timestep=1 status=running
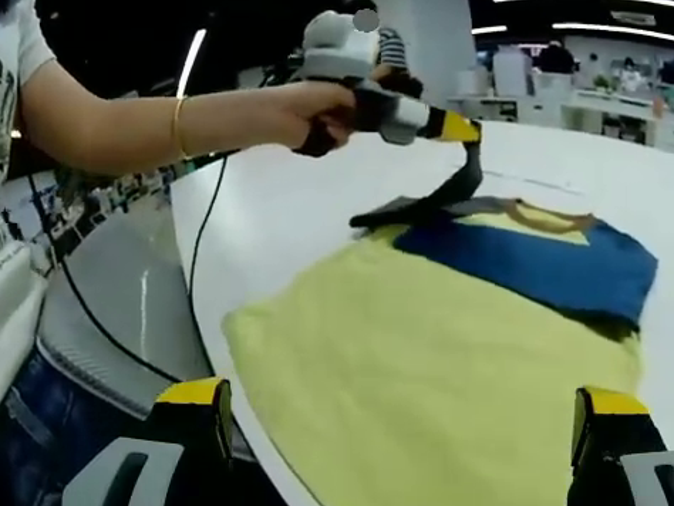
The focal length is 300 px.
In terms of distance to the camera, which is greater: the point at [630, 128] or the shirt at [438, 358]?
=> the point at [630, 128]
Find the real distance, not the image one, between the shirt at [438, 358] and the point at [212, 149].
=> 26.3 cm
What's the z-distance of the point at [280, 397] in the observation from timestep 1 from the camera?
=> 22.5 cm
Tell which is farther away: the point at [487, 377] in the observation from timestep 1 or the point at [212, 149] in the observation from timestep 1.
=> the point at [212, 149] in the observation from timestep 1
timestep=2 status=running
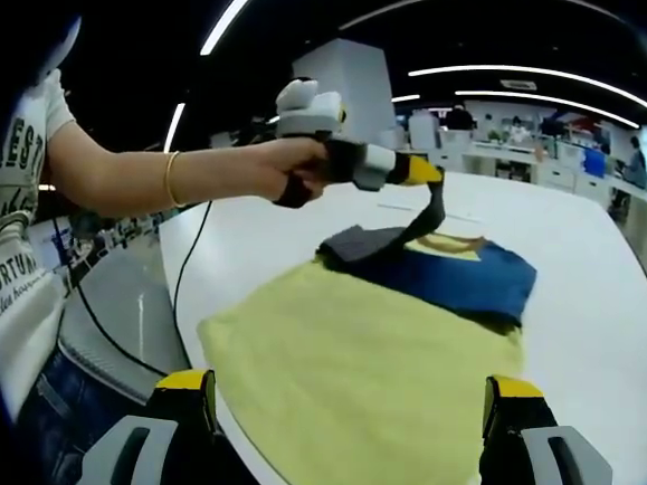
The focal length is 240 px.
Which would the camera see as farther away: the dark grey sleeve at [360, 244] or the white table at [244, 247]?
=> the white table
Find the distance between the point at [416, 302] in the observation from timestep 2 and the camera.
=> 26.7 cm
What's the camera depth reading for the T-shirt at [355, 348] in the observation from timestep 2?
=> 22.5 cm
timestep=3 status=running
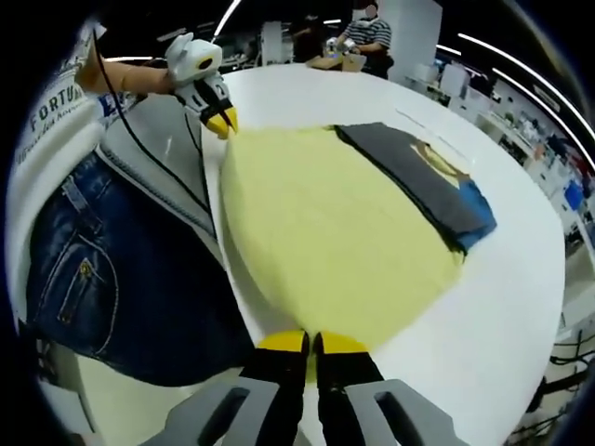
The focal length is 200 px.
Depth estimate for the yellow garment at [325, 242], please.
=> 18.6 cm
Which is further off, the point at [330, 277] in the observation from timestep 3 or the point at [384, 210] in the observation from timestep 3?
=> the point at [384, 210] in the observation from timestep 3
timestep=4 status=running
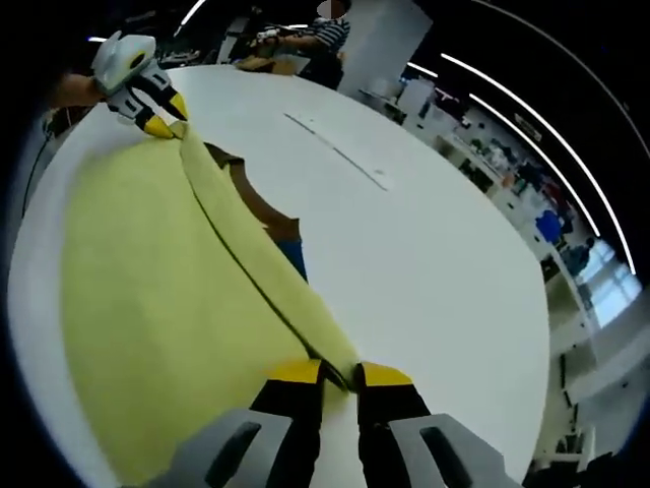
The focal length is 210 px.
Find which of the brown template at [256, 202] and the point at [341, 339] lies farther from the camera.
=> the brown template at [256, 202]
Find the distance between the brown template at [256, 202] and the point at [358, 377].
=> 15.9 cm
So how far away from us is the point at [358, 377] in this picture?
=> 9.6 cm
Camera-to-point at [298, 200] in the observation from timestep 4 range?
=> 20.7 cm
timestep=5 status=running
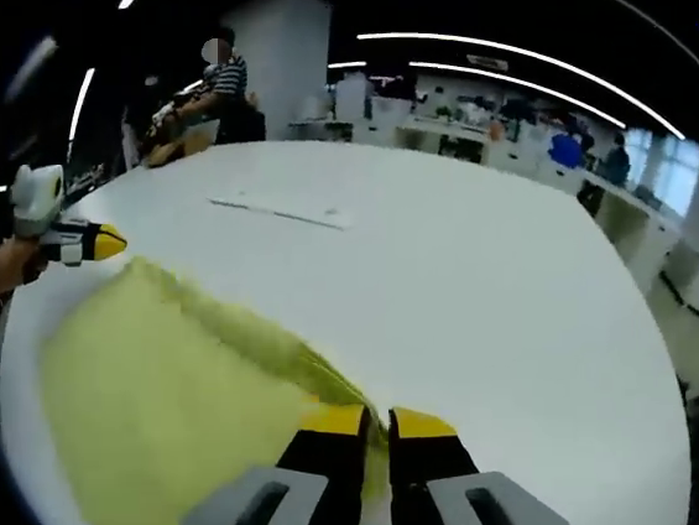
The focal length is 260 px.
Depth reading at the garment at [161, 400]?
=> 12.3 cm
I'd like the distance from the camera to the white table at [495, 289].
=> 22.1 cm
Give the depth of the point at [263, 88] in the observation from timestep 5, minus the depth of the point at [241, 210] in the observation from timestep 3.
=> 196.4 cm
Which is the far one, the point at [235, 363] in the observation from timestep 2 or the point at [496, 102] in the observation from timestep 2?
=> the point at [496, 102] in the observation from timestep 2
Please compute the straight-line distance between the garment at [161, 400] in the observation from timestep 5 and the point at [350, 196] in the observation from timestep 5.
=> 37.3 cm
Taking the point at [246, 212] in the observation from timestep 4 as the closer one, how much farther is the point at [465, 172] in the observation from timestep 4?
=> 359.7 cm
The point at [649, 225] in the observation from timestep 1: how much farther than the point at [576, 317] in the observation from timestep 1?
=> 5.6 cm
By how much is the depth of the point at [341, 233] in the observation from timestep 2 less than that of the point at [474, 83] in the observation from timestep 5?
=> 345.0 cm
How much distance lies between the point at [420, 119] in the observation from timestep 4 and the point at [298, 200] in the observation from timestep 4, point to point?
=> 233.1 cm
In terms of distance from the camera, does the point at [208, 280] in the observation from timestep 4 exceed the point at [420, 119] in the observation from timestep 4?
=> nope
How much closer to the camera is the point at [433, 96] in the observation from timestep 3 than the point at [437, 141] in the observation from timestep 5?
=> 231.2 cm
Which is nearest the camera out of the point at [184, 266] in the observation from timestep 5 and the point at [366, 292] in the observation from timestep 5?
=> the point at [366, 292] in the observation from timestep 5
